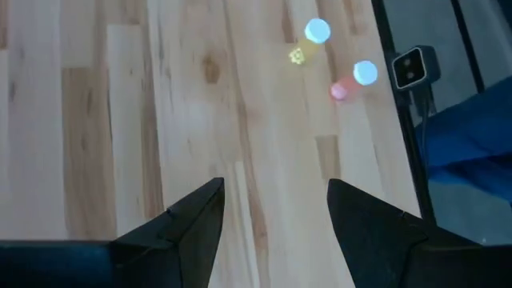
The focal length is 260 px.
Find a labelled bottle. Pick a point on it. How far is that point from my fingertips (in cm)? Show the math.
Where the fingertips would meet: pixel (281, 191), depth ≈ 11.0 cm
Labelled bottle: pixel (317, 31), depth ≈ 27.8 cm
Forward = object depth − fingertip depth = 27.8 − 11.0 = 16.8 cm
Right of the fingertips ≈ 5.4 cm
Down from the fingertips ≈ -14.3 cm
Distance = √(forward² + right² + down²) = √(16.8² + 5.4² + (-14.3)²) = 22.7 cm
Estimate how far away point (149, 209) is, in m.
0.263
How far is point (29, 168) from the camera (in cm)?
24.2
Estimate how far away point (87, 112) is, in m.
0.263
